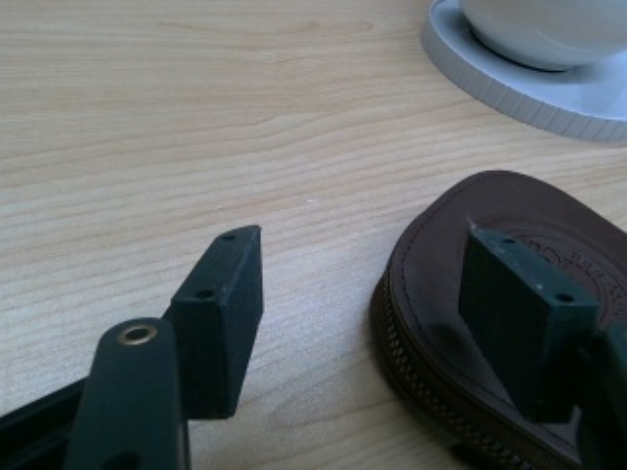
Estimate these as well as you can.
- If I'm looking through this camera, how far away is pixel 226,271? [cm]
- Roughly 8.1 cm from the viewpoint.
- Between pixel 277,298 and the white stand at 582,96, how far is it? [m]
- Estimated: 0.235 m.
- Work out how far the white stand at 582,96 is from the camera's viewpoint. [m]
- Its depth is about 0.255 m.
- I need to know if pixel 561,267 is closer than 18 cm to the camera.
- yes
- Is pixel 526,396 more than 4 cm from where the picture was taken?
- yes
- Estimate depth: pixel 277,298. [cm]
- Somewhere near 14.2 cm.
